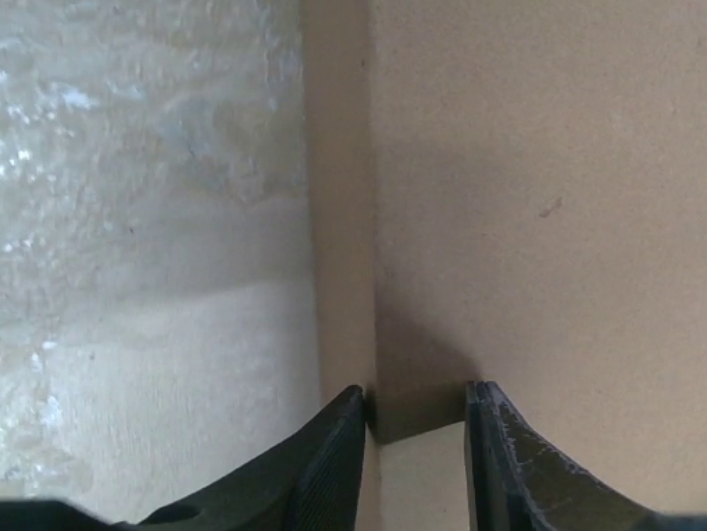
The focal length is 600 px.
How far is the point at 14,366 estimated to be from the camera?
0.173 m

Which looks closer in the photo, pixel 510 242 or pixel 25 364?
pixel 510 242

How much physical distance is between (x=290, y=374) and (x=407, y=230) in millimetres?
88

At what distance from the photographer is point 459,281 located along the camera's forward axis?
0.438ft

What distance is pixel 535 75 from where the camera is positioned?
0.127 meters

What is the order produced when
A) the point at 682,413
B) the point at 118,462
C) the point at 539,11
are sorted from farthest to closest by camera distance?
the point at 118,462 > the point at 682,413 > the point at 539,11

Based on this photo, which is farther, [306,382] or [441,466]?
[306,382]

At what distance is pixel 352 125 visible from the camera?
0.132 metres

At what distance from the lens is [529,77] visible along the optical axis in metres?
0.126

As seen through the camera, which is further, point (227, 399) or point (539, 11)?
point (227, 399)

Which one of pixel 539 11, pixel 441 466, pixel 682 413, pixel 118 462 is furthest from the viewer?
pixel 118 462

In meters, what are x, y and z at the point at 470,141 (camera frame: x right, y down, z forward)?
(0.025, -0.026, 0.126)

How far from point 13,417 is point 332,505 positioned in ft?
0.374

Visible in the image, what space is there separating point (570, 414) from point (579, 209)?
0.186 ft

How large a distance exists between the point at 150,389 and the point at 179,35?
99 millimetres

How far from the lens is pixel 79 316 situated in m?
0.175

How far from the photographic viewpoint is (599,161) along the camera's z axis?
136mm

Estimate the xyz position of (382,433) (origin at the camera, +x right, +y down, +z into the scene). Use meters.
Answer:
(0.007, 0.039, 0.138)

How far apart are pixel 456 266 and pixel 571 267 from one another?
32 millimetres

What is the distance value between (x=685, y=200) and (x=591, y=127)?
1.52 inches

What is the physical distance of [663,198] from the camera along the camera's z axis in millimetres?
145

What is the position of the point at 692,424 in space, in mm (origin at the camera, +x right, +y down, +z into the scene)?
(106, 50, 170)

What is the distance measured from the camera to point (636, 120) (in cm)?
13.7
